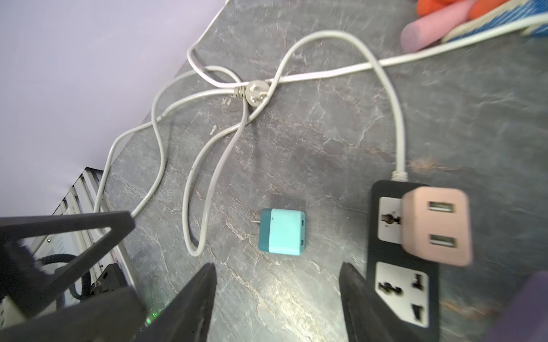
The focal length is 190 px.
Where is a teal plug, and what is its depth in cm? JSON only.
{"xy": [282, 223], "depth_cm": 19.9}
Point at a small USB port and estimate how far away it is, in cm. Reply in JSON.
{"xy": [438, 240], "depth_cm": 11.2}
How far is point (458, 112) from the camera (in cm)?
18.9
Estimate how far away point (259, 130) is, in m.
0.272
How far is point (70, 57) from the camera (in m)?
0.316
